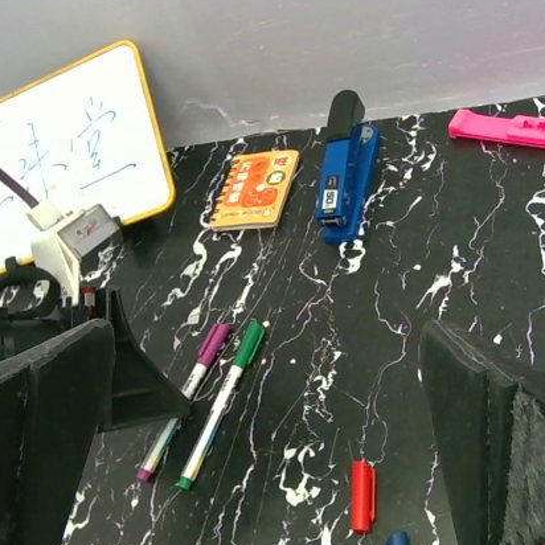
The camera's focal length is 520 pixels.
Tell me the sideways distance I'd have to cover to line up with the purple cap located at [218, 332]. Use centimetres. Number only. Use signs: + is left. 5
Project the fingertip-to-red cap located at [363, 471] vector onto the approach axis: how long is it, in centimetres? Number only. 3
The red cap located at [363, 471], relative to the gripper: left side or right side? right
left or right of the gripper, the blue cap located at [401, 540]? right
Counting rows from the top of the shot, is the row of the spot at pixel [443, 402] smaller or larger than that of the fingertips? Larger
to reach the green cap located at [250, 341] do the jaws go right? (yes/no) No
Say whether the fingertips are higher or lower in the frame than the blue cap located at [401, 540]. Higher
